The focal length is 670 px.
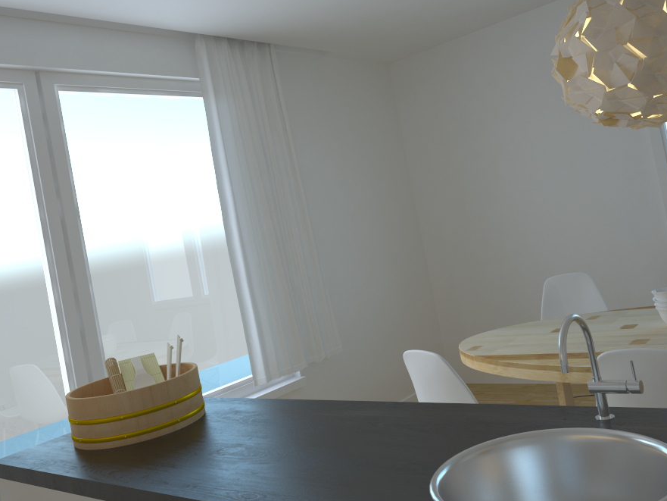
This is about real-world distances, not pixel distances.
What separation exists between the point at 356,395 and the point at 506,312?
4.52 feet

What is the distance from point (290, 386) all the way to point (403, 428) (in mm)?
2741

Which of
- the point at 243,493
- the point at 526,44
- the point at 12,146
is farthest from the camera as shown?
the point at 526,44

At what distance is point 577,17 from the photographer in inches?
106

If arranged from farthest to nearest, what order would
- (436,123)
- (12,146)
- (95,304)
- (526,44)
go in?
1. (436,123)
2. (526,44)
3. (95,304)
4. (12,146)

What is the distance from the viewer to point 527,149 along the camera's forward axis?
16.1 feet

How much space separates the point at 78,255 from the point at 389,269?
2.53 m

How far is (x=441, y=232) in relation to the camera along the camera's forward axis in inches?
215

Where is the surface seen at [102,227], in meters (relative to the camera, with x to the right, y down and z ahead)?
(-1.20, -0.12, 3.47)

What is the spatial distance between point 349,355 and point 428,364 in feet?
7.18

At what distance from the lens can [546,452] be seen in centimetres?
129

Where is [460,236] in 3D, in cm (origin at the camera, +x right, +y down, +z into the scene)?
(101, -11, 536)

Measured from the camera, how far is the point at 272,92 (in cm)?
436

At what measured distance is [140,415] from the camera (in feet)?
5.91

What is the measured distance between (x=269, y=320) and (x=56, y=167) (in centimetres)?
148

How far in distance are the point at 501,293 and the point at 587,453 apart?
13.2ft

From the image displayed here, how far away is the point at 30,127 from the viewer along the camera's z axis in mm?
3214

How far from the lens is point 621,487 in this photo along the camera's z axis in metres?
1.22

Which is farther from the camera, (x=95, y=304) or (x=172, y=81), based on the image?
(x=172, y=81)

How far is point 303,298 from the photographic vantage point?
4286mm

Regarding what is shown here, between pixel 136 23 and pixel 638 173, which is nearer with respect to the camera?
pixel 136 23

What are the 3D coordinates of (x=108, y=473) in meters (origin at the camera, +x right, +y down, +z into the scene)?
(-0.52, 0.51, 1.58)

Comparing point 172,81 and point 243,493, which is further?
point 172,81
